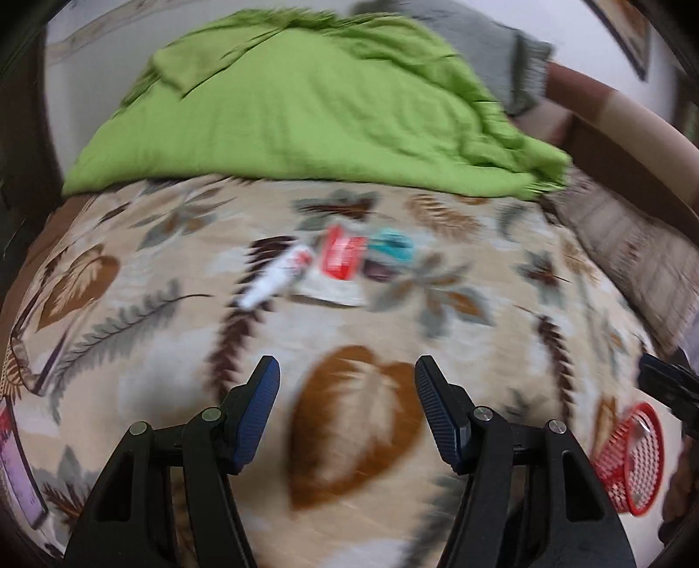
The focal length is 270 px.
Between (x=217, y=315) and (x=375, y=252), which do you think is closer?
(x=217, y=315)

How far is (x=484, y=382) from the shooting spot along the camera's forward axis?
0.777 feet

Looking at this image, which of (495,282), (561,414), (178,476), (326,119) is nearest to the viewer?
(178,476)

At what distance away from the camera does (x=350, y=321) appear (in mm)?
273

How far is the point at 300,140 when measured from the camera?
42.5 centimetres

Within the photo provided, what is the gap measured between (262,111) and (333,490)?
558mm

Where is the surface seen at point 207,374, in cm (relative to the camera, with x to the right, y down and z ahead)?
(-12.3, 7.3, 20.2)

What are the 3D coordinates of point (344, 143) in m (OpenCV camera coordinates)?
(-0.009, -0.282, 0.463)

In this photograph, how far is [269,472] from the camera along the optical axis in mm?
160

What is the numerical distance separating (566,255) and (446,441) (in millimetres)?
605

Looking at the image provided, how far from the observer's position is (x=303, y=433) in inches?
7.35

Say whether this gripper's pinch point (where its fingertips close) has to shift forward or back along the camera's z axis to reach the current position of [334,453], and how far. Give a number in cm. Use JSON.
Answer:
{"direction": "forward", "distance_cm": 4.9}

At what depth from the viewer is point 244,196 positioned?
0.398 metres

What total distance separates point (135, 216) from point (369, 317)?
398mm

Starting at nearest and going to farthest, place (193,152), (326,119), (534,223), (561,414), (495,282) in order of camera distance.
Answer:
(561,414)
(495,282)
(193,152)
(326,119)
(534,223)

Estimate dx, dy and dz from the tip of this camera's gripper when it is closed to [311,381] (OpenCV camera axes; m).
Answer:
(-0.032, 0.044, 0.090)

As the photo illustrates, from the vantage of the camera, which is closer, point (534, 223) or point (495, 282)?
point (495, 282)

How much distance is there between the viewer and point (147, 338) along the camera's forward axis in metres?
0.210

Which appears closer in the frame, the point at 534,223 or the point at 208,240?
the point at 208,240

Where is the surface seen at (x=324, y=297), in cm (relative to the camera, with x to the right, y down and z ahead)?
(-2.4, 0.7, 27.4)

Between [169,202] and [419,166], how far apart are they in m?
0.472

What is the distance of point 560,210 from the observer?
0.537m

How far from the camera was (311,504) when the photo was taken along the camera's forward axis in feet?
0.488

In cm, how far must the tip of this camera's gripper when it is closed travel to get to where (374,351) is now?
12.7

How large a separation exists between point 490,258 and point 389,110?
394mm

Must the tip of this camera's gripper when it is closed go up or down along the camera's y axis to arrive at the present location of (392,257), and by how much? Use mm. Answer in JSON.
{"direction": "up", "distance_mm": 72}

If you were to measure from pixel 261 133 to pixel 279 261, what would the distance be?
0.977ft
